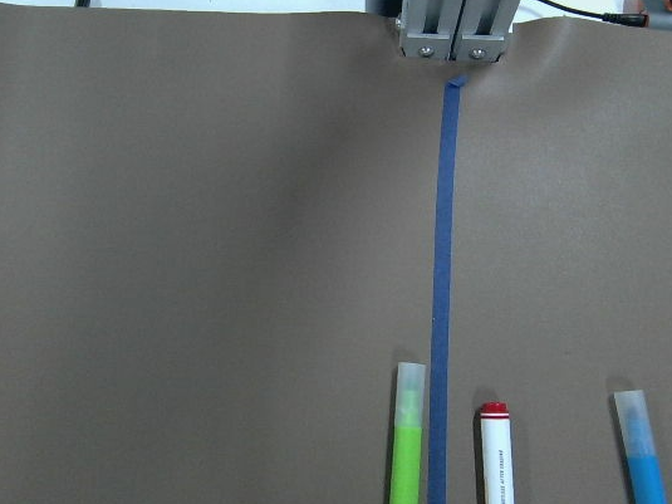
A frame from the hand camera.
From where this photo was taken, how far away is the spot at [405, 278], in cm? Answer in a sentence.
From the lens, the spot at [405, 278] is about 34.9 centimetres away.

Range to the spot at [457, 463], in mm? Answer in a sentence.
The distance between the lens and the spot at [457, 463] is 323 millimetres.

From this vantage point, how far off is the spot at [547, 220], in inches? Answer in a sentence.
The spot at [547, 220] sits 13.9 inches from the camera.

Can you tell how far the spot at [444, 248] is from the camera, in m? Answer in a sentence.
The camera sees the spot at [444, 248] at a depth of 0.353 metres.

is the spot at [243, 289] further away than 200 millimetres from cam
yes

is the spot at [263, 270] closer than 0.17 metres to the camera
no

